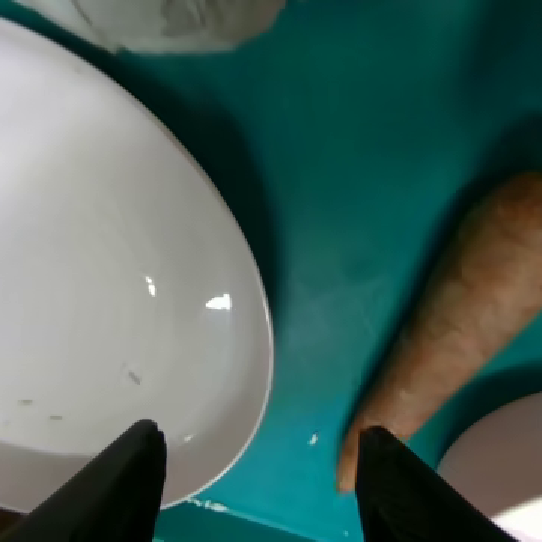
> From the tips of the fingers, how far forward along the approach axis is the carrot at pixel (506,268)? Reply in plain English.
3.8 cm.
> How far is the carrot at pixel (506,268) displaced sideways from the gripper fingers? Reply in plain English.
It comes to 6.1 cm to the right.
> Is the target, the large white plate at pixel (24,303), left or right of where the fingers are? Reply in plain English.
I'd say left.
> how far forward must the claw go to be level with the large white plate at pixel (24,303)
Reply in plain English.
Something like 7.7 cm.
